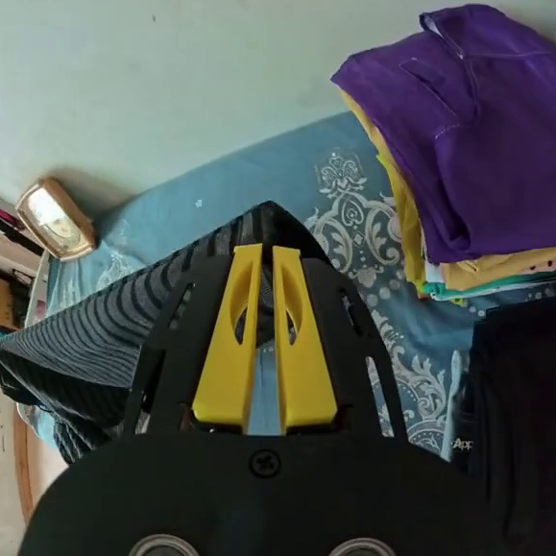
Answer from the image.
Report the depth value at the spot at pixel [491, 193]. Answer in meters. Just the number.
0.143

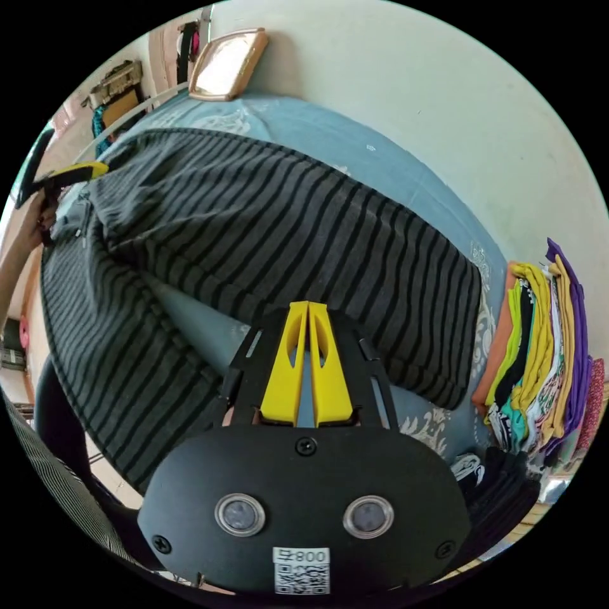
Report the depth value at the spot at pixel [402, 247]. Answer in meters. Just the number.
0.166

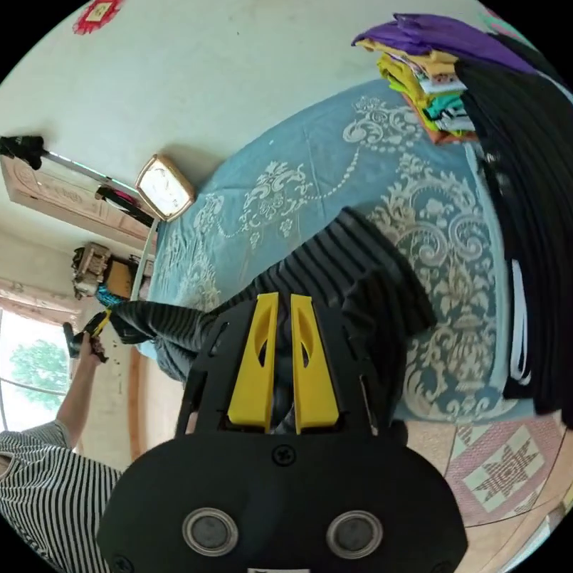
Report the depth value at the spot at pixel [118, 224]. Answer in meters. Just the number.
1.228

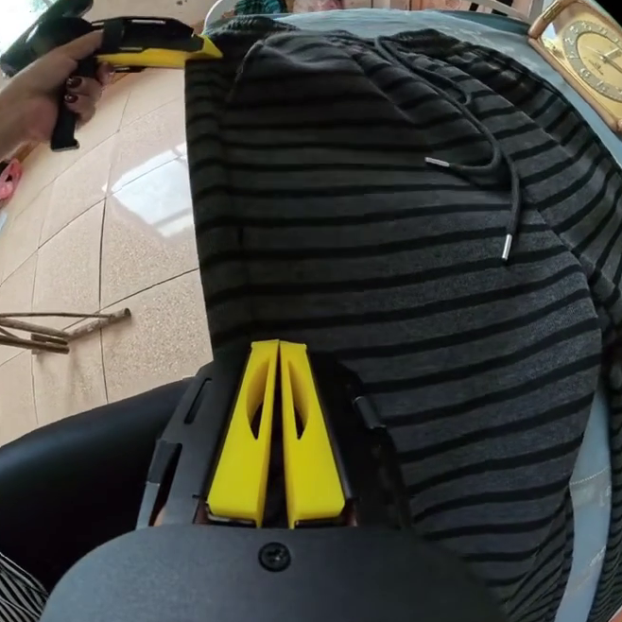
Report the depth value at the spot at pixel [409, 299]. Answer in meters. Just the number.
0.157

